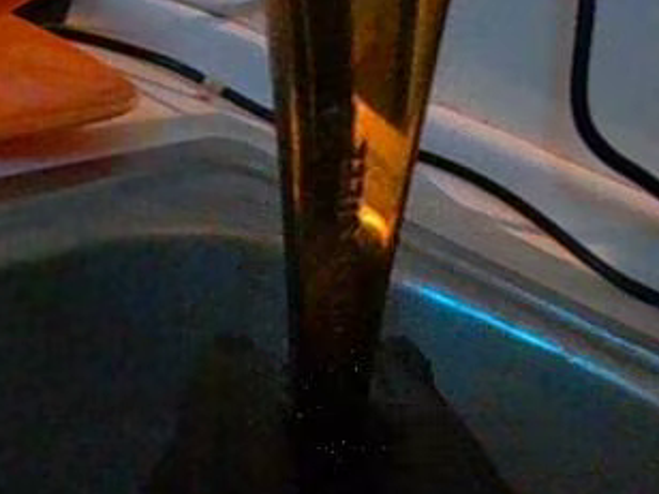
Measured from the camera, the thin gold-coloured utensil near (358, 26) is 63 millimeters away.
As far as I can tell, the spot at pixel (608, 212) is 381 millimeters from the camera.
From the lens, the spot at pixel (565, 274) is about 369 millimeters away.
As far as I can tell, the spot at pixel (576, 264) is 382 millimeters from the camera.
Comparing the spot at pixel (150, 492) and the spot at pixel (570, 349), the more distant object is the spot at pixel (570, 349).
The depth of the spot at pixel (473, 155) is 404 millimeters.
The camera's distance to the spot at pixel (640, 249) comes out to 378 millimeters.
The real-world distance between the spot at pixel (565, 274) and the thin gold-coloured utensil near (358, 26) is approximately 322 millimeters.
